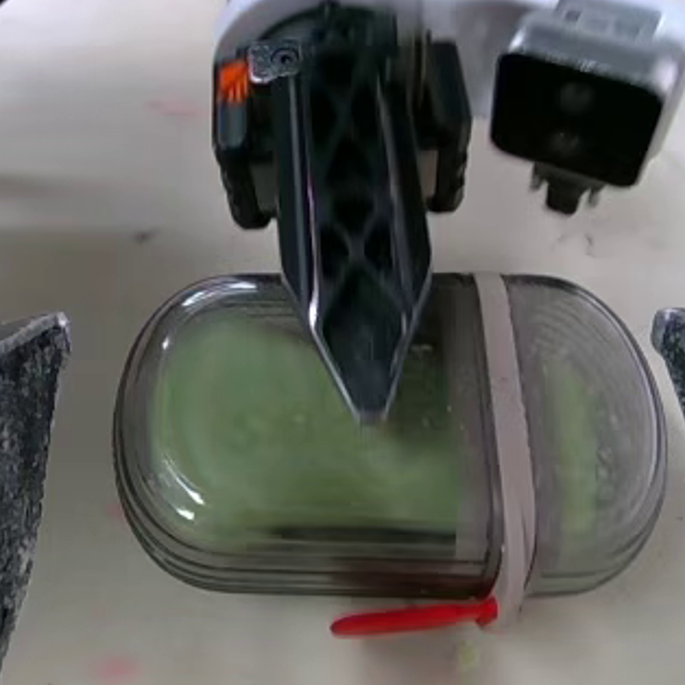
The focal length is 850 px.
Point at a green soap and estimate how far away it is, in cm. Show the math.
Pixel: (260, 441)
Edge pixels: (151, 429), (459, 426)
Span in pixels = √((459 - 151)² + (429 - 426)²) = 308 px
Actual span ≈ 6.2 cm
Distance = focal length × actual span / span in pixels = 850 × 6.2 / 308 = 17.1 cm
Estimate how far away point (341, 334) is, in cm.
15.8
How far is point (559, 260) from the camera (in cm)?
28.2
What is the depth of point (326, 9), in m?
0.186
